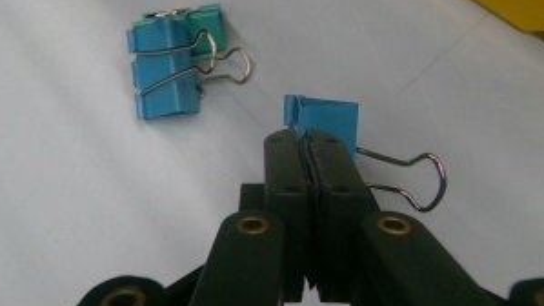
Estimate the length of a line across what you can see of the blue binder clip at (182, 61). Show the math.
True size: about 5.6 cm
Endpoints: (133, 68), (245, 53)
Size in pixels = sqrt((245 - 133)^2 + (68 - 53)^2) = 113 px
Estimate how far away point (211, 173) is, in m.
0.18
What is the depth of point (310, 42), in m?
0.20
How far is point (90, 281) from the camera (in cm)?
16.2
